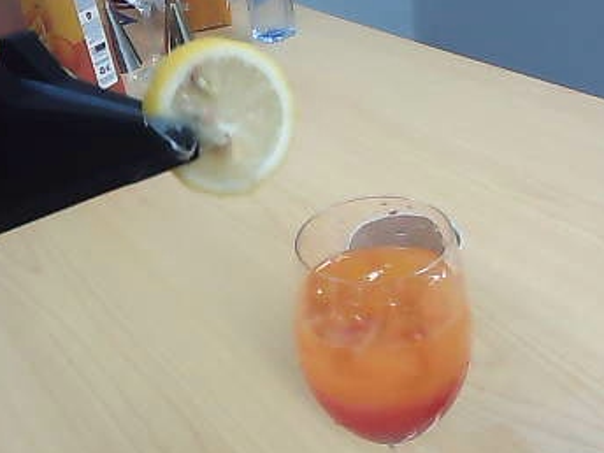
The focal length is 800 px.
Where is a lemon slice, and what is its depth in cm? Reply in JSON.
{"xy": [220, 88], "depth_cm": 27.4}
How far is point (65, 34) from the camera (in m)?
0.842
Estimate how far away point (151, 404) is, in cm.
54.8
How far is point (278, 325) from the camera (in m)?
0.597
